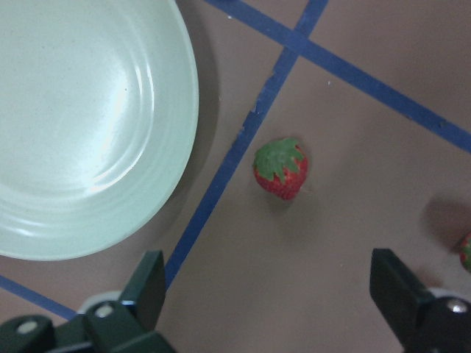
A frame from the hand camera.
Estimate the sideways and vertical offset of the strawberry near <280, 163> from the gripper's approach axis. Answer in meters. It's 0.009 meters right and 0.039 meters up in the gripper's frame.
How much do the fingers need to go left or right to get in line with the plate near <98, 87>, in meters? Around 0.096 meters left.
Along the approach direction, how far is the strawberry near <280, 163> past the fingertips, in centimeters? The strawberry near <280, 163> is 3.6 centimeters ahead.
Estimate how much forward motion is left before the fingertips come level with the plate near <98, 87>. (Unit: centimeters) Around 5.8 centimeters forward.
